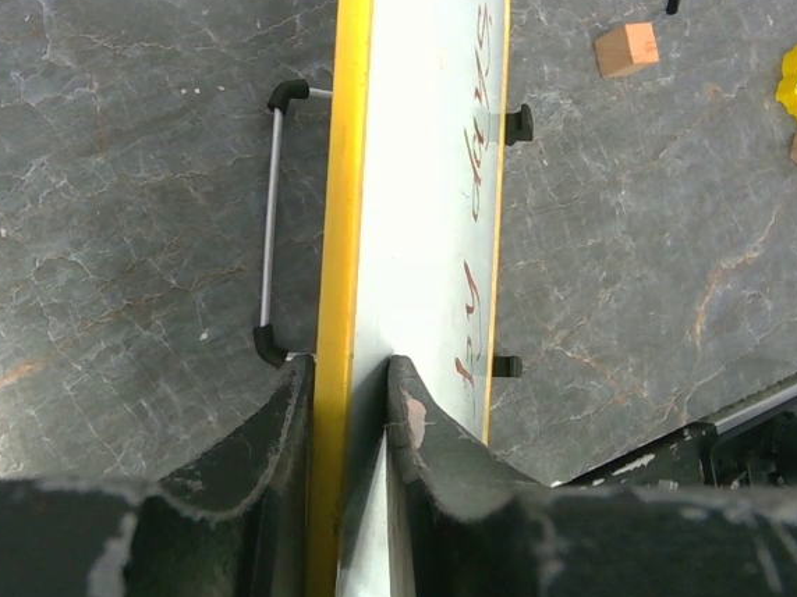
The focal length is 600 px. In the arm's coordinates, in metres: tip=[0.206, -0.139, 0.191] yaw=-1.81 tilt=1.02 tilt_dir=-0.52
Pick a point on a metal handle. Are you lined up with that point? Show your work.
Metal handle: at (291, 89)
Spot straight below the gripper: (203, 354)
Error right in the picture ~ 0.046 m
Error up in the picture ~ 0.151 m
Picture right, in the arm's axes = (cos(yaw), sin(yaw)) = (cos(-1.81), sin(-1.81)) = (-0.237, -0.972)
Picture up, in the arm's axes = (-sin(yaw), cos(yaw)) = (0.972, -0.237)
Move = error right * picture right + error up * picture up = 0.046 * (-0.237, -0.972) + 0.151 * (0.972, -0.237) = (0.136, -0.080) m
New position = tip + move = (0.206, -0.139) + (0.136, -0.080) = (0.342, -0.219) m
Distance to move = sqrt(0.136**2 + (-0.080)**2) = 0.158 m
Lined up (within 0.02 m)? 0.158 >= 0.02, so no
